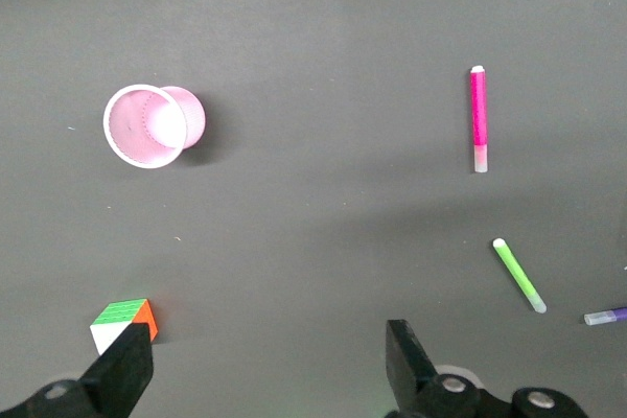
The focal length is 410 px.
| range to the pink cup at <152, 122> from gripper tips (millimeters) | 406 |
| alignment offset from the gripper axis to the slim magenta-pink marker at <479, 91> (millimeters) | right by 233 and up by 159 |
| camera range to the slim magenta-pink marker at <479, 91> (millimeters) | 491 |
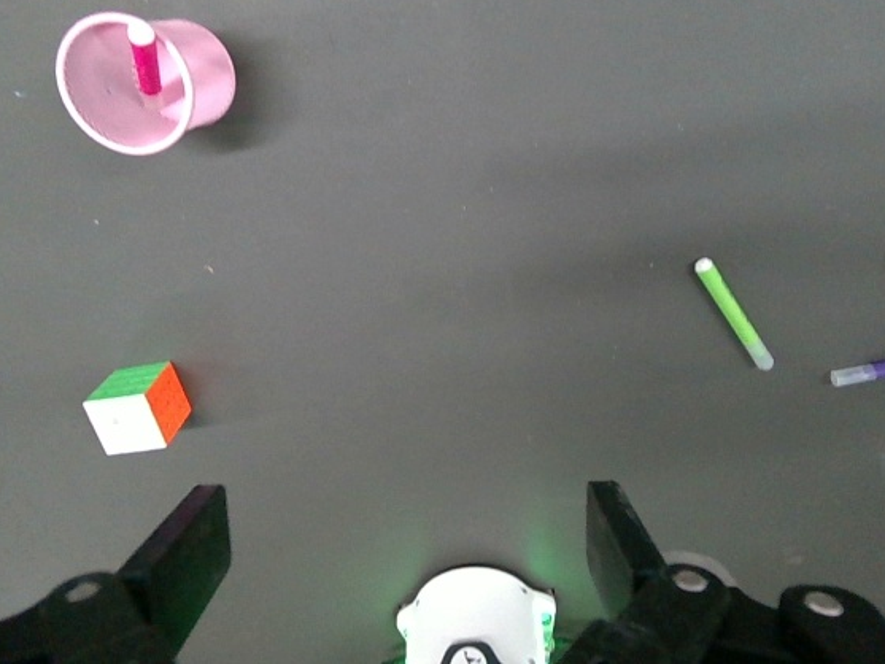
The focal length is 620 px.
| range to the pink cup at <96, 75> from gripper tips (millimeters) | 421 |
| alignment offset from the gripper axis to the pink marker at <142, 35> (millimeters) | left by 183 and up by 202 |
| camera range to the pink marker at <142, 35> (millimeters) | 384 |
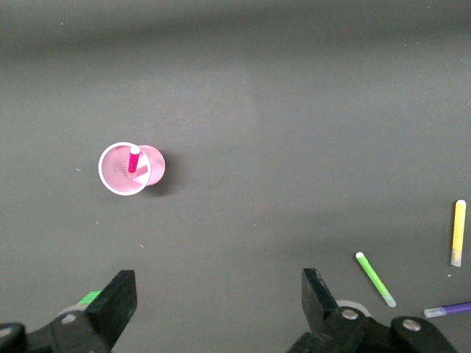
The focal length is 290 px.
| range to the pink cup at <125, 183> from gripper tips (millimeters) | 418 |
| alignment offset from the gripper axis to the pink marker at <135, 151> (millimeters) | left by 158 and up by 82 |
| camera range to the pink marker at <135, 151> (millimeters) | 464 |
